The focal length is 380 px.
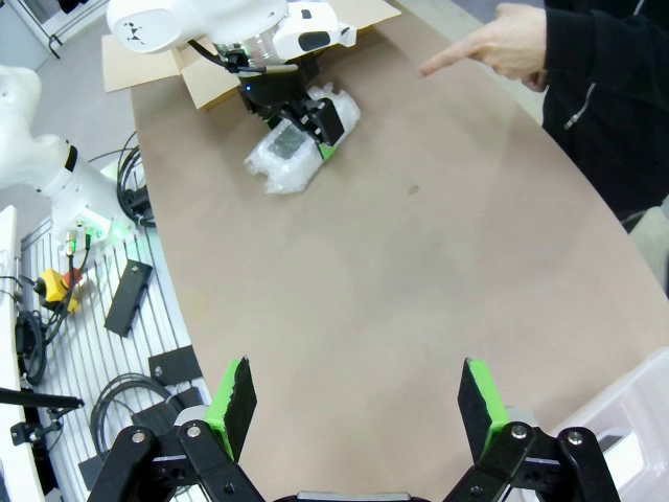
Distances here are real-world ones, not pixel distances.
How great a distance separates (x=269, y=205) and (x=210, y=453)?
453mm

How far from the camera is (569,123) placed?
0.487 m

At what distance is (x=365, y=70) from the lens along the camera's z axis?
580 millimetres

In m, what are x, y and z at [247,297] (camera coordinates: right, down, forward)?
(-0.119, 0.049, 0.474)

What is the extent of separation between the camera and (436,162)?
19.68 inches

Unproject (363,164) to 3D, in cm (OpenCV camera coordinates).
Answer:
(3.2, -13.1, 51.5)

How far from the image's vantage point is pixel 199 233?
0.517m

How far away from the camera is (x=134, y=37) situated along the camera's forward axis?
0.279 metres

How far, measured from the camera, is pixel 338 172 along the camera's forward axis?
0.517m

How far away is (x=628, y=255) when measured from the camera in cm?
41.3

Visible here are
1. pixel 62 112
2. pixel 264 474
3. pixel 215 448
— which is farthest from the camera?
pixel 62 112

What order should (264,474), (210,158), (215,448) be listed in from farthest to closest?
(210,158) > (264,474) > (215,448)

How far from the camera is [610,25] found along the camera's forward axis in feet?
0.865

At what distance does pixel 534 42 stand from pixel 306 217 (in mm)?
352

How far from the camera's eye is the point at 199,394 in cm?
57.0

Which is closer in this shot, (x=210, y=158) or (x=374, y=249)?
(x=374, y=249)

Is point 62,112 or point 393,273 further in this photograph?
point 62,112

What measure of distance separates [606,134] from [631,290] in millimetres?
225

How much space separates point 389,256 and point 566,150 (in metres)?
0.367

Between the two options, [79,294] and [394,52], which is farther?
[79,294]

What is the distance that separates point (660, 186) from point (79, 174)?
0.992 m

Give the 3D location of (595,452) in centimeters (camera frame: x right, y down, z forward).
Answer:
(6.8, 5.1, 7.5)

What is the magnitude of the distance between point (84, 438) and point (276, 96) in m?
0.702
